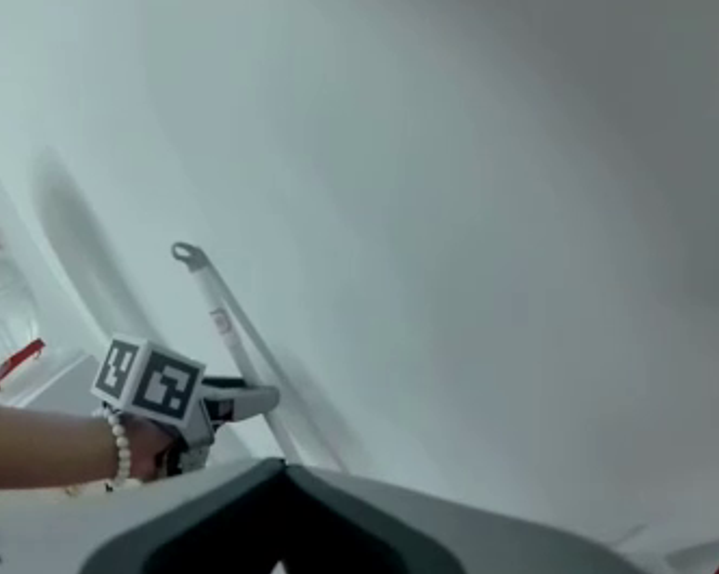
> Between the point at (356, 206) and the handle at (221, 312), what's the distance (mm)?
Approximately 234 millimeters
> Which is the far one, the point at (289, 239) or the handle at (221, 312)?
The handle at (221, 312)
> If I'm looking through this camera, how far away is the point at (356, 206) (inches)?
Approximately 10.2 inches
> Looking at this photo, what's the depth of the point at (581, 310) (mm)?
Approximately 234 millimeters
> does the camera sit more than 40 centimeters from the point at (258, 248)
No
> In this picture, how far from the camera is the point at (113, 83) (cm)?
Approximately 26.3 centimeters
